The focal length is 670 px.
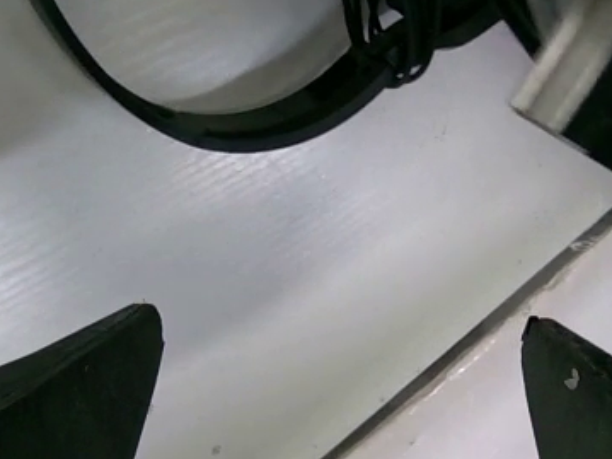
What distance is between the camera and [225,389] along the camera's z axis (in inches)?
10.21

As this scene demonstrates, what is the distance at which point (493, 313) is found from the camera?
0.342 m

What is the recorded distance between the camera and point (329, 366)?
0.287 metres

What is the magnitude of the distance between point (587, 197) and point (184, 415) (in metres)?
0.244

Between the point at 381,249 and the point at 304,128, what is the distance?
0.283 feet

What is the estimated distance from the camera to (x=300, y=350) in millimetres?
275

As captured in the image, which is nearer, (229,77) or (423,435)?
(229,77)

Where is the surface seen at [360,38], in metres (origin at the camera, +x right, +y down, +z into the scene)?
(0.019, -0.067, 0.236)

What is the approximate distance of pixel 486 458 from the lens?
0.373 metres

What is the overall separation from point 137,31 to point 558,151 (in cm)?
22.1

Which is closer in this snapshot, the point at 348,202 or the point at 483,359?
the point at 348,202

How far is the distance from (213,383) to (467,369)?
0.472 feet

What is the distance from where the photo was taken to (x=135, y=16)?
0.200 metres

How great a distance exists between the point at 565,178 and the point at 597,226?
2.00 inches

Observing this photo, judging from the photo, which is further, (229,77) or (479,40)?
(479,40)

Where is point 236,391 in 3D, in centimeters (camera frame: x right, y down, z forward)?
(-2.7, 6.3, 26.2)

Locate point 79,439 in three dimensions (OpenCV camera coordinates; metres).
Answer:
(-0.037, 0.034, 0.111)

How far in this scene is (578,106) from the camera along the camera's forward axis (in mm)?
71

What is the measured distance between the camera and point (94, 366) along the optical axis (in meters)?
0.117

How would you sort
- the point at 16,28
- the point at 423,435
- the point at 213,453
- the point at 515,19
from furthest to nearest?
the point at 423,435
the point at 213,453
the point at 16,28
the point at 515,19

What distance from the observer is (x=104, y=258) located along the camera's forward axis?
217 millimetres

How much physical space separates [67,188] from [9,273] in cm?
3.0

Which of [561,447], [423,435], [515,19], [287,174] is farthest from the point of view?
[423,435]
